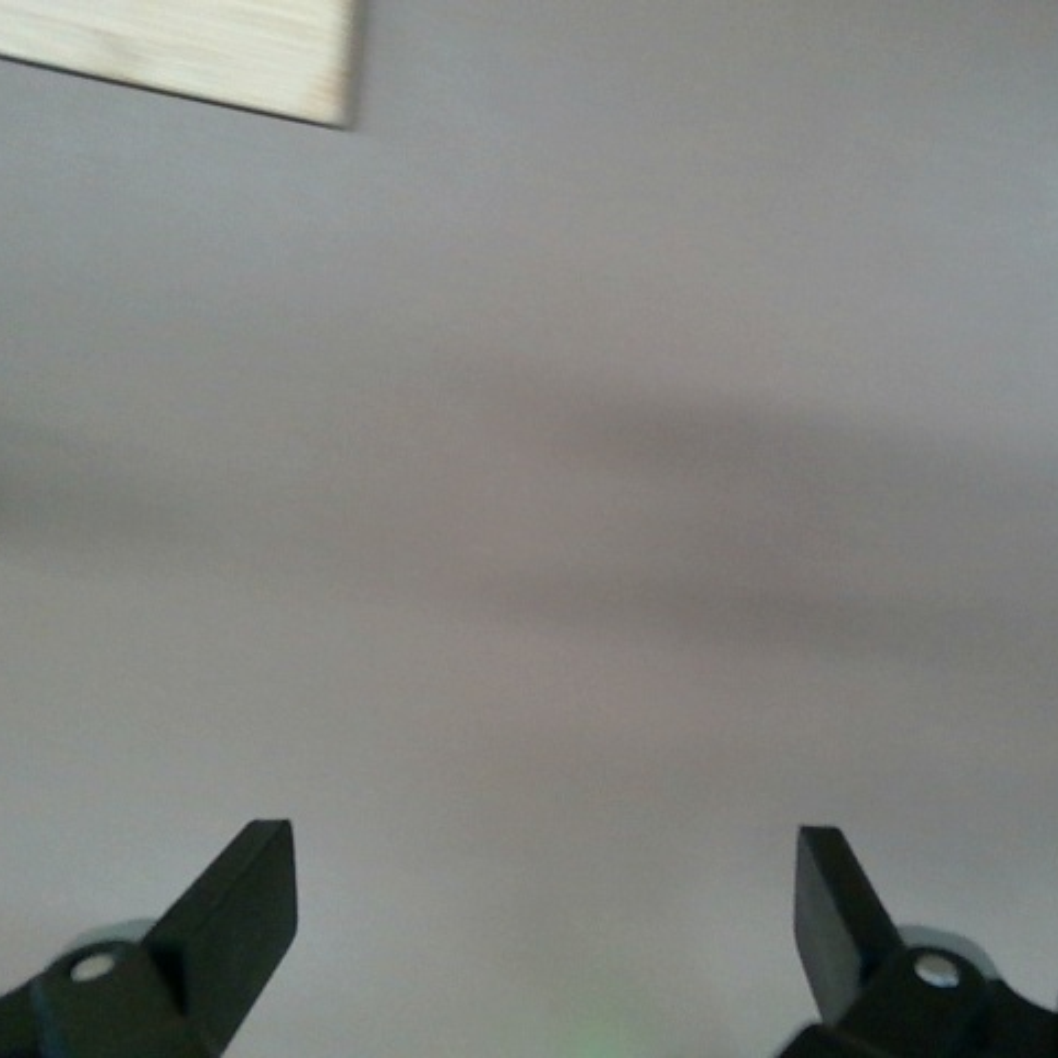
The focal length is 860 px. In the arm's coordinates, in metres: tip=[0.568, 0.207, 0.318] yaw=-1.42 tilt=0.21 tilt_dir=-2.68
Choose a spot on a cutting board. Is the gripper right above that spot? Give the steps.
Cutting board: pixel (168, 56)
Spot straight below the gripper: (548, 459)
Offset right in the image ≈ -0.167 m
Offset up in the image ≈ 0.195 m
Image right, in the arm's axes = (cos(yaw), sin(yaw)) = (cos(-1.42), sin(-1.42)) = (0.150, -0.989)
Image up, in the arm's axes = (-sin(yaw), cos(yaw)) = (0.989, 0.150)
Move = offset right · image right + offset up · image up = -0.167 · (0.150, -0.989) + 0.195 · (0.989, 0.150) = (0.168, 0.194) m
New position = tip + move = (0.568, 0.207) + (0.168, 0.194) = (0.736, 0.401) m
Distance to move = √(0.168² + 0.194²) = 0.257 m
Lined up (within 0.02 m)? 0.257 ≥ 0.02, so no
